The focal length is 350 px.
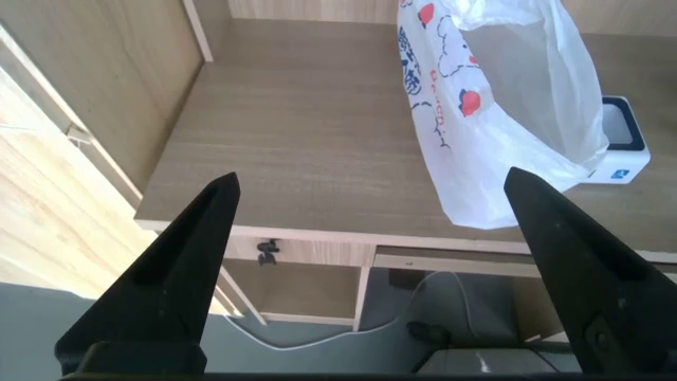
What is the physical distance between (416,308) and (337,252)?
2.097 feet

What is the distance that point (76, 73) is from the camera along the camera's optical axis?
36.1 cm

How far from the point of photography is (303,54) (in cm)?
61.6

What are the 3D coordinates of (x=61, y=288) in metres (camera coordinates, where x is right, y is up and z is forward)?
(-0.707, -0.237, 0.923)

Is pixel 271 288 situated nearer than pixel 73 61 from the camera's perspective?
No

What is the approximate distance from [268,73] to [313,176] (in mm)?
230

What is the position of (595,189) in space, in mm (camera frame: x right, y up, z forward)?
(347, 10, 461)

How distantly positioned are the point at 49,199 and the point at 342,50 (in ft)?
1.663

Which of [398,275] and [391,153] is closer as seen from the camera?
[391,153]

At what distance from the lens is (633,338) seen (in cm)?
7.2

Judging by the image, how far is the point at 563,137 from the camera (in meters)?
0.372

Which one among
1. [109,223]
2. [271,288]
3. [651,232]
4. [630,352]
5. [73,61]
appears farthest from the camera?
[271,288]

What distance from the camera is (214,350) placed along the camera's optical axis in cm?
98.6

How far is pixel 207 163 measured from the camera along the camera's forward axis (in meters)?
0.476

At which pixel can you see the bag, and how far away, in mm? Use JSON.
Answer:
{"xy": [497, 106], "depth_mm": 309}

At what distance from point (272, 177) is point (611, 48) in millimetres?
666

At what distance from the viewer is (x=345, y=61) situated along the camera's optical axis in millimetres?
605

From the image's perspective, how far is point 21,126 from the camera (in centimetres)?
36.3
